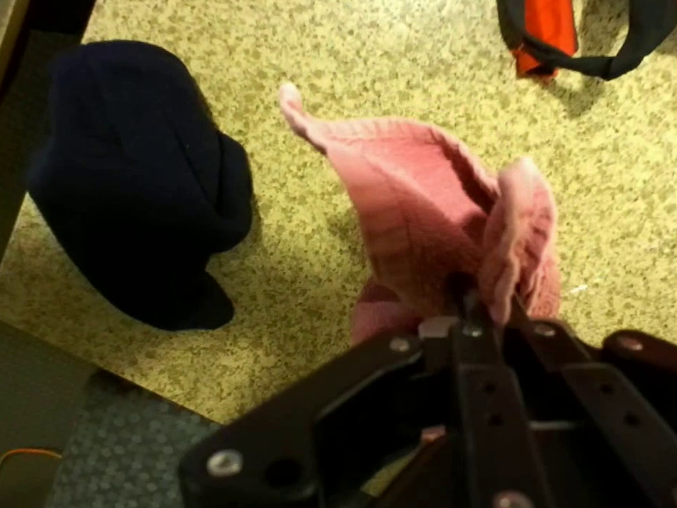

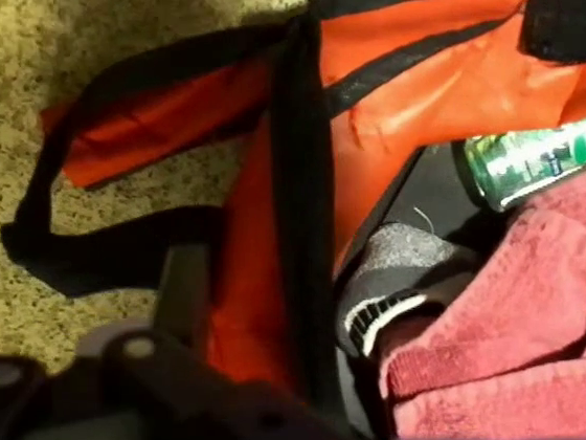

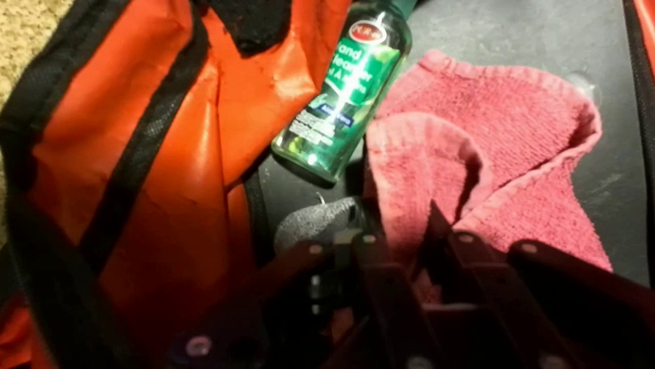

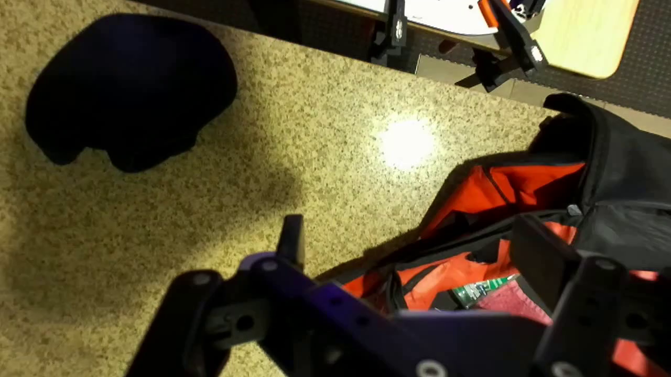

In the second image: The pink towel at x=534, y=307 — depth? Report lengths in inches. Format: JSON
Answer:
{"result_in": 12.6}
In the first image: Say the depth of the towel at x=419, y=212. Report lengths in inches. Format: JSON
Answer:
{"result_in": 6.1}
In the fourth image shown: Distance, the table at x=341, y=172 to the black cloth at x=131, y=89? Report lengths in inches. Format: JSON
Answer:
{"result_in": 9.3}
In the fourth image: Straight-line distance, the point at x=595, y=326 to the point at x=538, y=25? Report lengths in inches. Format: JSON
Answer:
{"result_in": 19.1}
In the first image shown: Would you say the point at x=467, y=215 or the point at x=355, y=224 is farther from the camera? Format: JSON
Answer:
{"result": "point at x=355, y=224"}
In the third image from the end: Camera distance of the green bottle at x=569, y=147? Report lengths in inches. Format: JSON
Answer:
{"result_in": 13.2}
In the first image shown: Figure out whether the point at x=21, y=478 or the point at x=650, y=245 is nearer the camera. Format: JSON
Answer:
{"result": "point at x=650, y=245"}
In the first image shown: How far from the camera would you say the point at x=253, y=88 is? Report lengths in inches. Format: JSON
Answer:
{"result_in": 16.2}
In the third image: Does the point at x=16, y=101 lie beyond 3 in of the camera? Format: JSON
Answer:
{"result": true}
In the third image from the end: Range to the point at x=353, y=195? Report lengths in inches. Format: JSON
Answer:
{"result_in": 12.5}
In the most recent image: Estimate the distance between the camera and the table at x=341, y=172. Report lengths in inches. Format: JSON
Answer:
{"result_in": 18.3}
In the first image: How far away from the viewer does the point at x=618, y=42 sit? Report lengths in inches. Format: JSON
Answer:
{"result_in": 14.7}
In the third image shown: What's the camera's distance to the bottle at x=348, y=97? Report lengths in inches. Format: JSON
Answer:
{"result_in": 7.2}
